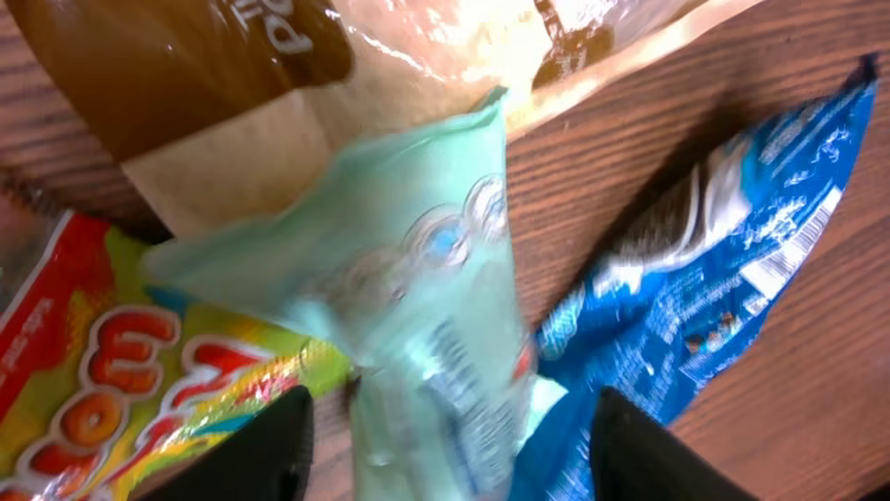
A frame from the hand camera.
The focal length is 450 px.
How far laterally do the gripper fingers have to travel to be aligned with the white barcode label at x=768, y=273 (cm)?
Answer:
right 10 cm
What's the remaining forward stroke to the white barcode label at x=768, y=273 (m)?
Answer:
0.05 m
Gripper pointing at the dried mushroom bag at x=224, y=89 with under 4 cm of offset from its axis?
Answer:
no
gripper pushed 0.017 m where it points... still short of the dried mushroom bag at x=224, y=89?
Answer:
yes
